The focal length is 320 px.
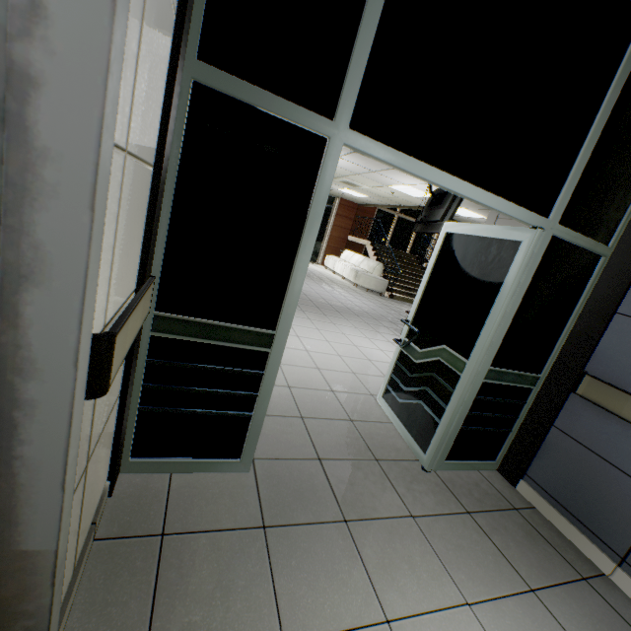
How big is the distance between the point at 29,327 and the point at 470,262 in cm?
273

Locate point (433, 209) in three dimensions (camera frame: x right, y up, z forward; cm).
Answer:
(197, 177, 527)

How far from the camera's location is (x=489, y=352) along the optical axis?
7.63 ft

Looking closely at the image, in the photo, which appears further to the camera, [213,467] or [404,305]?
[404,305]

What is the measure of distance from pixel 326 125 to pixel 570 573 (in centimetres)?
302

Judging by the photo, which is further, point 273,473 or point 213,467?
point 273,473

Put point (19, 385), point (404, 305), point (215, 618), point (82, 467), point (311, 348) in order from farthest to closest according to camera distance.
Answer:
point (404, 305), point (311, 348), point (215, 618), point (82, 467), point (19, 385)

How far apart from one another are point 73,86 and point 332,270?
1450 centimetres

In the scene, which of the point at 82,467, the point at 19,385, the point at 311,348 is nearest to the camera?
the point at 19,385

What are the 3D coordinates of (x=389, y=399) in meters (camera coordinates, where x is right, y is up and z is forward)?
(0.77, -0.87, 3.27)

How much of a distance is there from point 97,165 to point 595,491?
3.25 m

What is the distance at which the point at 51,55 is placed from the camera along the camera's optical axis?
0.50 m

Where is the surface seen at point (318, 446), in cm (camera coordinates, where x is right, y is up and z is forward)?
(3, -102, 247)

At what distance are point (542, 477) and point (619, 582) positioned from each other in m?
0.67

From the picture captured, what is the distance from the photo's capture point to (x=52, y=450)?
0.71 meters

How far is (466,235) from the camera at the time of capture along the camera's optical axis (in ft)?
8.85

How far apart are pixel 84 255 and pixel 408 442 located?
2.85 m

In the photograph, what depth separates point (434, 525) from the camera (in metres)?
2.05

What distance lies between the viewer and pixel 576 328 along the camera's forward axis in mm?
2484

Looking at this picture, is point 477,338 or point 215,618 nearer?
point 215,618

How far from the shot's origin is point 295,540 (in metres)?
1.68

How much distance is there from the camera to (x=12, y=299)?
0.59m

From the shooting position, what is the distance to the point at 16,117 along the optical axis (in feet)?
1.68
